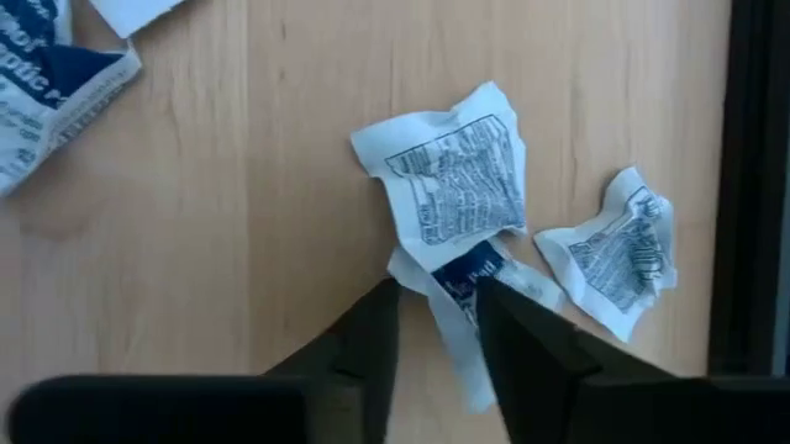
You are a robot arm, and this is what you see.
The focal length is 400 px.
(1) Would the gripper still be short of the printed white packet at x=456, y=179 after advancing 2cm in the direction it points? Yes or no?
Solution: no
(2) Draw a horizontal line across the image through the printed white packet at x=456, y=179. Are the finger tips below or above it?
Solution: below
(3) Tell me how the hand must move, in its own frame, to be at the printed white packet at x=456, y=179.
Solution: 0.6cm right, 2.9cm up, 0.8cm forward
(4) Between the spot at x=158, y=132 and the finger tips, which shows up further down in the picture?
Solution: the finger tips
